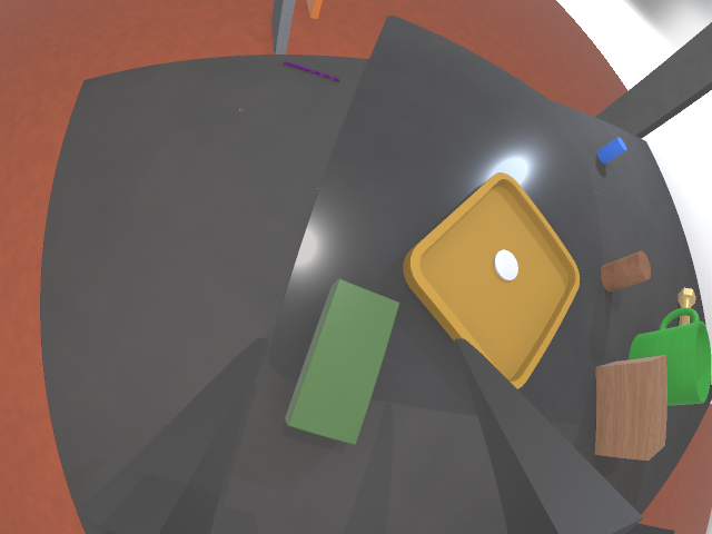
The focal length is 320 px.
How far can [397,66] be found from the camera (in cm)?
27.9

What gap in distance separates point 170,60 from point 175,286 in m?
1.463

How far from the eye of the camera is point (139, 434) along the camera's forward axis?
0.142 meters

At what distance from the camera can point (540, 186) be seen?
288mm

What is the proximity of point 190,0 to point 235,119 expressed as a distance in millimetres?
1879

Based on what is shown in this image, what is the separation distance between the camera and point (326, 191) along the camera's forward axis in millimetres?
217

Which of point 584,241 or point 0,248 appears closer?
point 584,241

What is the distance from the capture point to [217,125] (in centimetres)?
20.9

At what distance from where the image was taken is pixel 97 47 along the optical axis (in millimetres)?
979

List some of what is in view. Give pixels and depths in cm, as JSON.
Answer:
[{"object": "coin", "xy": [505, 265], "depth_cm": 23.7}, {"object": "mug", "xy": [680, 356], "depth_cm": 20.2}, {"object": "block", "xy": [343, 363], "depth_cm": 16.7}, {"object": "tray", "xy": [477, 287], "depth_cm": 22.6}, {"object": "cylinder", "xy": [625, 272], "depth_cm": 25.0}]

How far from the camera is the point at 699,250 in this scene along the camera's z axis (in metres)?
0.407

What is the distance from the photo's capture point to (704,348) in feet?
0.703

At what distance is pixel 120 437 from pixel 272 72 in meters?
0.292

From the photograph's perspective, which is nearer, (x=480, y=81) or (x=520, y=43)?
(x=480, y=81)

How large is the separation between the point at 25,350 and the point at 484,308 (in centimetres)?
126.4

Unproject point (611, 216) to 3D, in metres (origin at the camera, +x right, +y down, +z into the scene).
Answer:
(0.330, -0.065, 0.325)

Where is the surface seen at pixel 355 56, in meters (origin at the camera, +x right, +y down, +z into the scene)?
(-0.003, -1.014, 1.336)

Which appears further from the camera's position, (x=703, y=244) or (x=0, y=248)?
(x=0, y=248)
